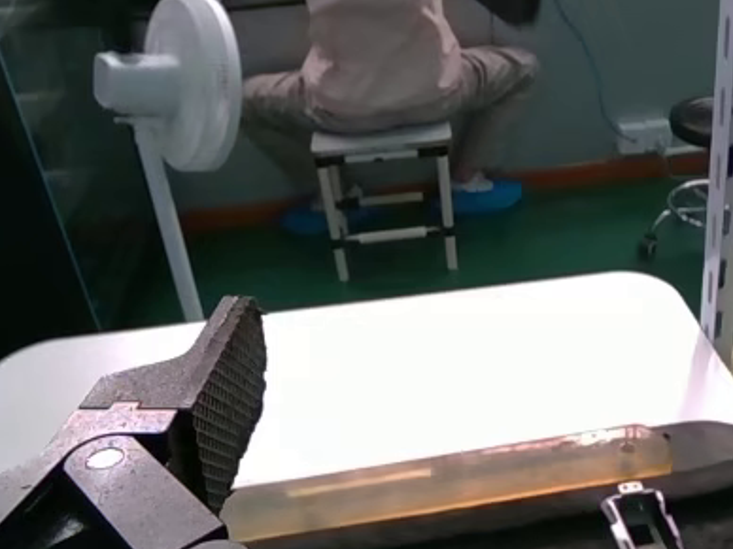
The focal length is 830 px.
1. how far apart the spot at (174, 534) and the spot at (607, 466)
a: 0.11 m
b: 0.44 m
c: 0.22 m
b
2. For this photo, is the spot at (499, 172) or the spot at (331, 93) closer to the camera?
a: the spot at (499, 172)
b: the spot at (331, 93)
b
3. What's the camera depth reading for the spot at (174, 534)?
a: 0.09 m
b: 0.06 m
a
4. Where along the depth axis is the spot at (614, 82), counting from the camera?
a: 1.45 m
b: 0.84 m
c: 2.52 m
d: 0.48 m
c
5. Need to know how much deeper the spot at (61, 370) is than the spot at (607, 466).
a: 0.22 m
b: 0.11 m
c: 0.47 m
a
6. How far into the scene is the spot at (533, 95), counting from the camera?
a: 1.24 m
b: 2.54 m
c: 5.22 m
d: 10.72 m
b
